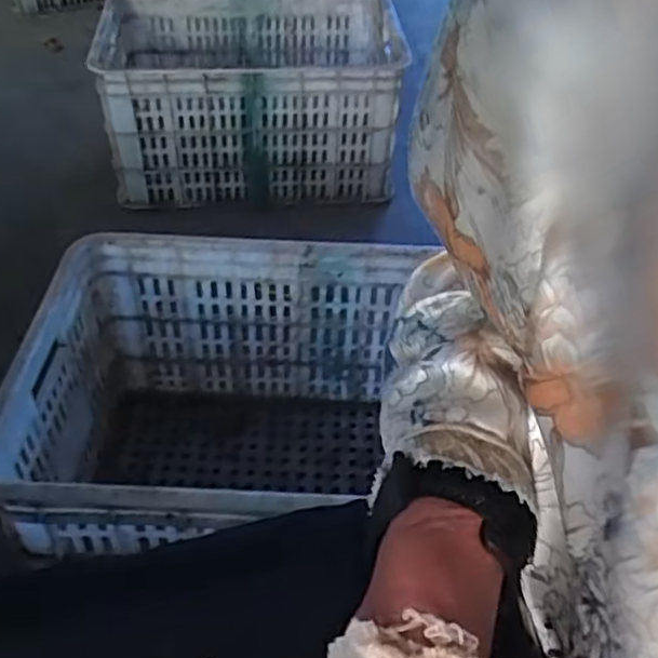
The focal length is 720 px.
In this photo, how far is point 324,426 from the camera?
97.7 centimetres

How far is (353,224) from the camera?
1395 mm

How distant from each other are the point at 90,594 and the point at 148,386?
68.1 cm

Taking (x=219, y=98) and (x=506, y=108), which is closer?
(x=506, y=108)

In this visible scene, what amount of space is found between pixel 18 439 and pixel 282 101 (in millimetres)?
756

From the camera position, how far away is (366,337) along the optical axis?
924 mm

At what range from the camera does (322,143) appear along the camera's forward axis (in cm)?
128.3

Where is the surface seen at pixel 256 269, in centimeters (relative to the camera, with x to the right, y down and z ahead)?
(-8.6, -7.0, 85.1)

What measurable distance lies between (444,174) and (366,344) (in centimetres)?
67.9

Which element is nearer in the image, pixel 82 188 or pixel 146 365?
pixel 146 365

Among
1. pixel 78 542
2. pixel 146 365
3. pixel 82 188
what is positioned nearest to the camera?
pixel 78 542

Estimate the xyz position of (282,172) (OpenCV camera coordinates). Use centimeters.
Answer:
(-8.5, -28.8, 131.8)

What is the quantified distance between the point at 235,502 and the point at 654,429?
459 mm

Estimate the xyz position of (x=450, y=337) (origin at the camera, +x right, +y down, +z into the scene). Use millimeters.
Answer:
(52, 4, 308)

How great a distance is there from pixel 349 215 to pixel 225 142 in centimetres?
27.6

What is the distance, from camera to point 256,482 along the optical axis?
0.916 metres

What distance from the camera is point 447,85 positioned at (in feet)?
0.793

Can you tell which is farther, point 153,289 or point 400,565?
point 153,289

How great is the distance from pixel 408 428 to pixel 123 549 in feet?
1.539

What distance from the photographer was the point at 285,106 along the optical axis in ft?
4.013

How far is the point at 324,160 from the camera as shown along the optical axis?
130.8cm

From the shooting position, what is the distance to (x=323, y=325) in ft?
2.999

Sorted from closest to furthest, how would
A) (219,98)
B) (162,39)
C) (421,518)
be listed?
(421,518) < (219,98) < (162,39)
